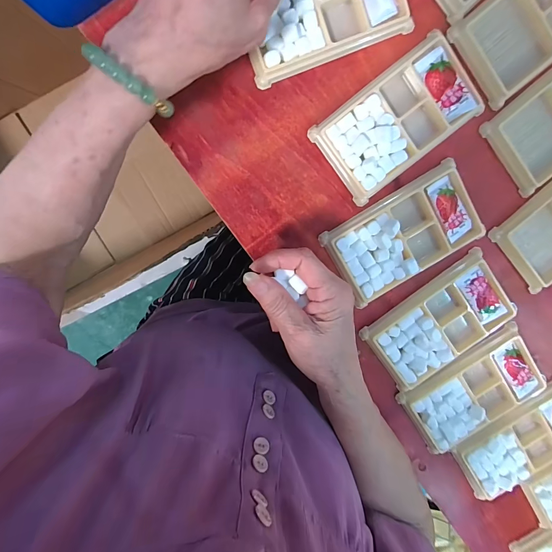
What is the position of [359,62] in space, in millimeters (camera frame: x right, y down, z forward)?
(71, -182, 256)

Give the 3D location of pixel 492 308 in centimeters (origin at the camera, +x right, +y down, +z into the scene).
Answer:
(20.6, 3.0, 30.7)

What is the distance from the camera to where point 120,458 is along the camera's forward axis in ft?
0.663

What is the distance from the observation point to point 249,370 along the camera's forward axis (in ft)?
1.013

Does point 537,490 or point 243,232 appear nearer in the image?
point 243,232

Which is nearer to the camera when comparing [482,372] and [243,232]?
[243,232]

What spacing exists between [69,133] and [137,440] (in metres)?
0.202

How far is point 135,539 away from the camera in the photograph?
0.570 ft

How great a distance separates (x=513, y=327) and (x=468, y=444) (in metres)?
0.128

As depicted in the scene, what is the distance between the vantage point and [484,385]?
0.334 meters

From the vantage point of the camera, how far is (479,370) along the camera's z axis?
0.331 meters

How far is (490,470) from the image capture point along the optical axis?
351mm

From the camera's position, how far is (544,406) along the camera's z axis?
34.3cm

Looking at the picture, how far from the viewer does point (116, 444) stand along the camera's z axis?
20.8 cm

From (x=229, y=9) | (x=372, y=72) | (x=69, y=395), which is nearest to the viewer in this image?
(x=229, y=9)

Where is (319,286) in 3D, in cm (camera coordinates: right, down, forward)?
(3.2, 0.6, 23.3)

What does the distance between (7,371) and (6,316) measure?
1.33 inches

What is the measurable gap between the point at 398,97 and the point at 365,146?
5.6 cm

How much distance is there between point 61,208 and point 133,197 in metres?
0.424

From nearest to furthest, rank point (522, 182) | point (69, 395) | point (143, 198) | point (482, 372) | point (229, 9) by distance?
point (229, 9) < point (69, 395) < point (522, 182) < point (482, 372) < point (143, 198)

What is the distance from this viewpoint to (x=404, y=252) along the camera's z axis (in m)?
0.288

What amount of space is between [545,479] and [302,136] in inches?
17.18

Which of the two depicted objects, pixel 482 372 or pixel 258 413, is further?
pixel 482 372
